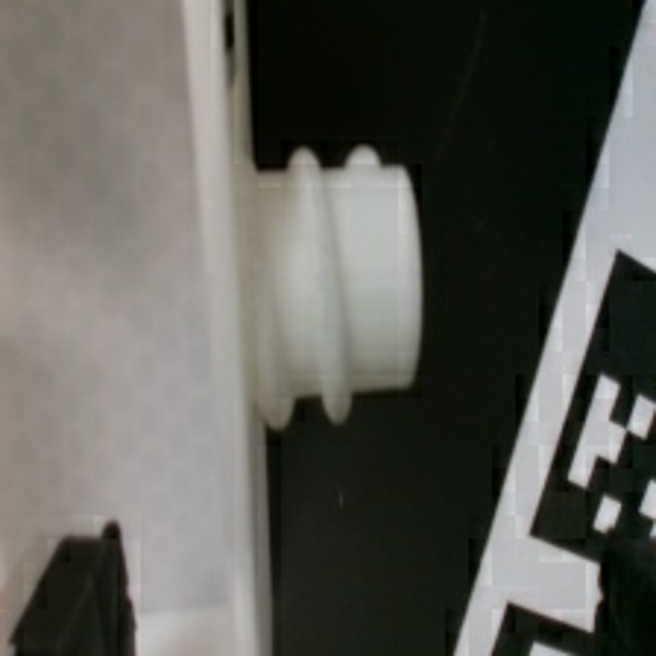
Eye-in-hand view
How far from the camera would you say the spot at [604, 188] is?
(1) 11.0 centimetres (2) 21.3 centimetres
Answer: (1)
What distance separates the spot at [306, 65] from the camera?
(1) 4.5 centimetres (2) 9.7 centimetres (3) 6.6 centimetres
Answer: (2)
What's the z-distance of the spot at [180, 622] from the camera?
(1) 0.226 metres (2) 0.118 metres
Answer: (2)
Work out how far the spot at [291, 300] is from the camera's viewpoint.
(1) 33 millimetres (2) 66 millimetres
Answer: (2)
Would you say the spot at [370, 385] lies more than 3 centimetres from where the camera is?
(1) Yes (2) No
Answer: (1)
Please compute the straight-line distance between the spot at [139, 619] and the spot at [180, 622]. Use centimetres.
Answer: 1.0 centimetres
